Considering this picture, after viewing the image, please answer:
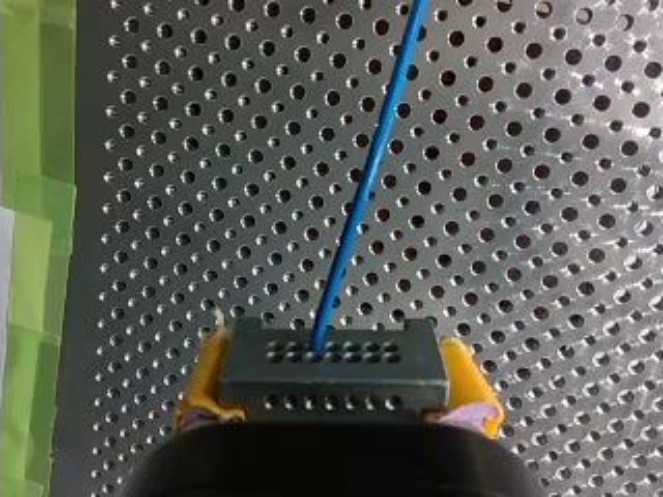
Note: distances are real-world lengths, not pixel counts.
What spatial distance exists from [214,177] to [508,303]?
19.2 cm

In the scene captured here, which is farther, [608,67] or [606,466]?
[606,466]

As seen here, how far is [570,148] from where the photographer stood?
0.337 meters

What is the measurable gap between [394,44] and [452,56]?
0.103 feet

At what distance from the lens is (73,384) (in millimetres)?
432

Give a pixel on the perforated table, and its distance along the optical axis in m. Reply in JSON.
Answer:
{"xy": [556, 208], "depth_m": 0.346}

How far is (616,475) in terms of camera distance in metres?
0.385

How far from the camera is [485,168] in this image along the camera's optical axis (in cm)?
34.7

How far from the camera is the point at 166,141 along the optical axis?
1.225 ft

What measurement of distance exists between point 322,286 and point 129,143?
0.476 ft

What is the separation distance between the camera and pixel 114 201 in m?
0.389

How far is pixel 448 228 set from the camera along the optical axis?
0.368 meters

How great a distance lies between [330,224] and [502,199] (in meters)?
0.100

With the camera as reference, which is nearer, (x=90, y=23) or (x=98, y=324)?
(x=90, y=23)

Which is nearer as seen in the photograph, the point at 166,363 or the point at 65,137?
the point at 65,137

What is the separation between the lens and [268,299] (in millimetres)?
390

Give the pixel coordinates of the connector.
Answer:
(334, 377)

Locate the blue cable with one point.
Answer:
(365, 195)

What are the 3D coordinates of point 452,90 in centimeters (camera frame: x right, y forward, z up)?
(6.5, 33.9, 8.5)

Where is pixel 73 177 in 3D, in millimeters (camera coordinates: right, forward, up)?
(-160, 389, 44)
